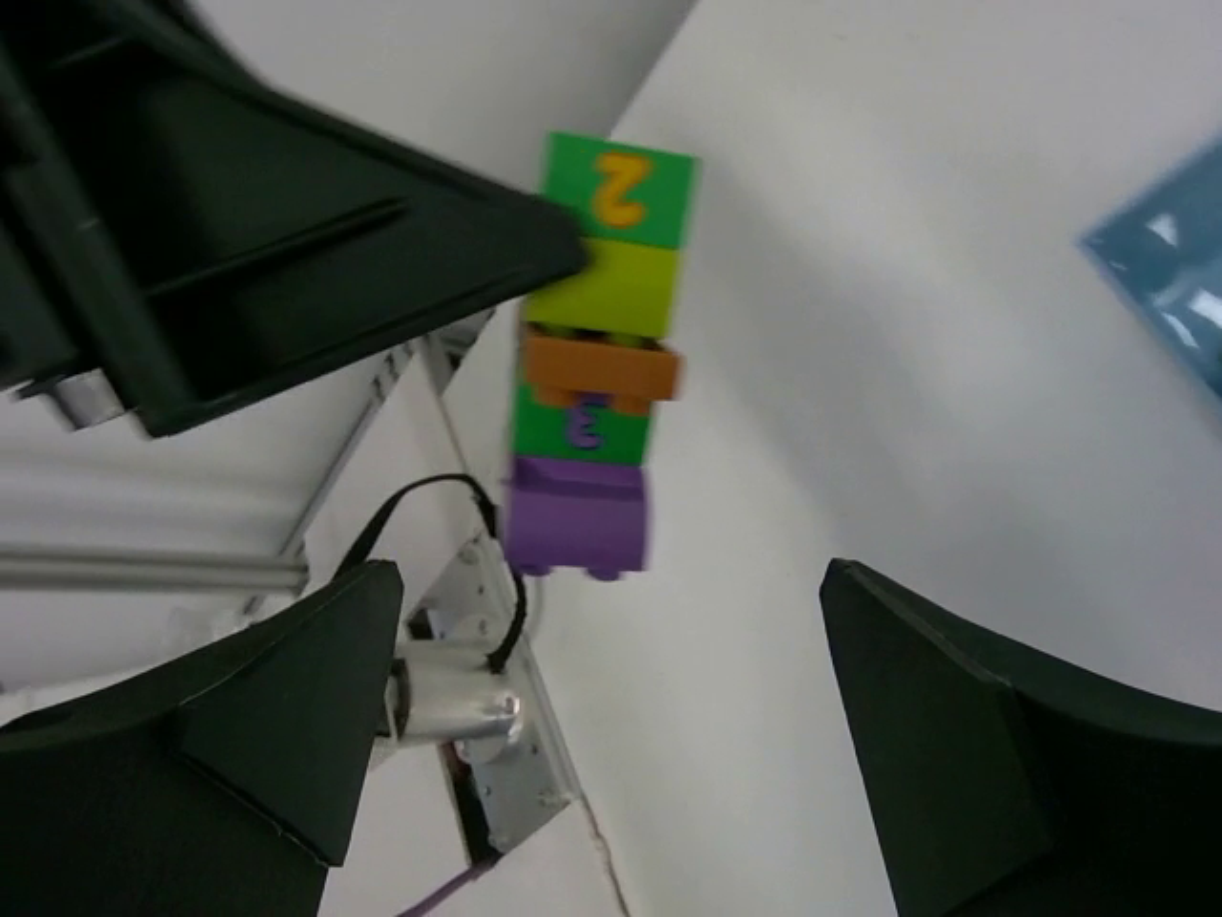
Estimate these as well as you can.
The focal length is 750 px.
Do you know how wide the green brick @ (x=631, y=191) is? 1.9 cm.
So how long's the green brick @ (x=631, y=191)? 3.0 cm.
